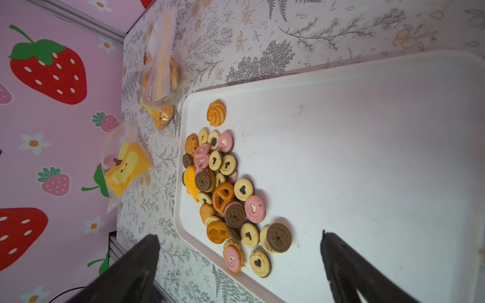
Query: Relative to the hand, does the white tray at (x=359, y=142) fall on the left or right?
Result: right
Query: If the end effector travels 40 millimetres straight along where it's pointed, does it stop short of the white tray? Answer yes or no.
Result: yes
